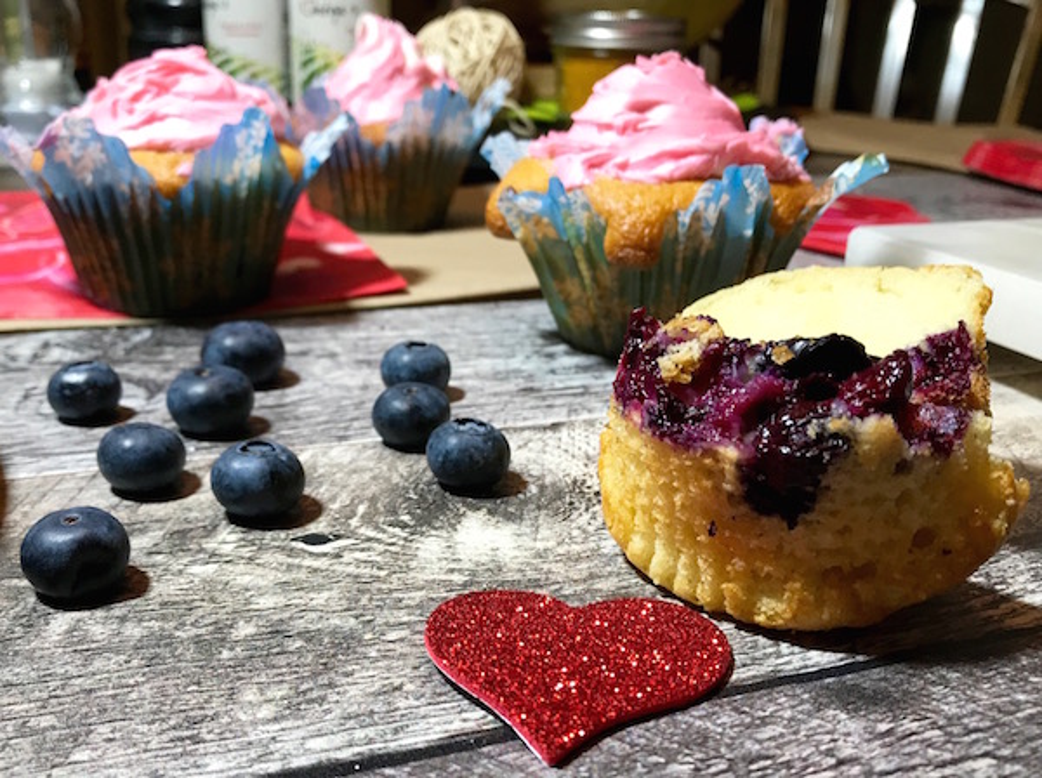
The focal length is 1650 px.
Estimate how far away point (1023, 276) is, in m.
0.309
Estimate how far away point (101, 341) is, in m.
0.344
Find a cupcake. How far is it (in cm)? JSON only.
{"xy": [811, 447], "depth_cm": 22.8}
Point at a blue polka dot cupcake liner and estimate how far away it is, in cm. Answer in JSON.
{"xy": [683, 256], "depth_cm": 32.0}
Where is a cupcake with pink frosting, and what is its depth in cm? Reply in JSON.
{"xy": [653, 198], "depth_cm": 31.1}
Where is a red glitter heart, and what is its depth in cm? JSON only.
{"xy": [573, 660], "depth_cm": 23.1}
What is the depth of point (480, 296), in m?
0.376
